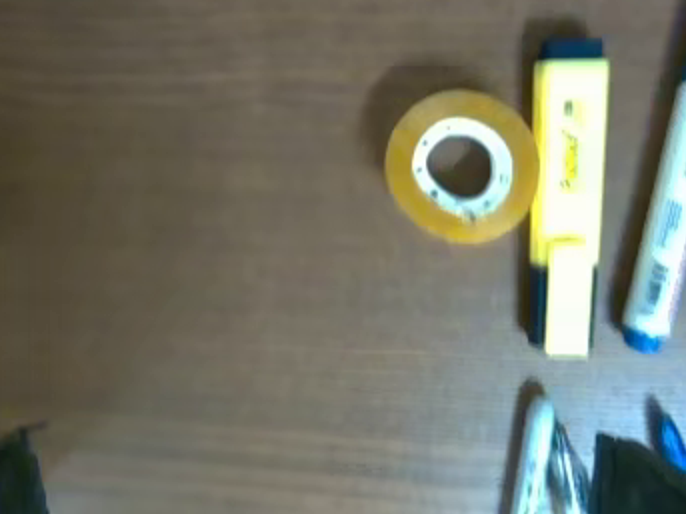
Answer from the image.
Taking its longest dimension, the yellow highlighter measures about 11.7 centimeters.
To grasp the yellow highlighter, the gripper must open about 2.3 centimeters.
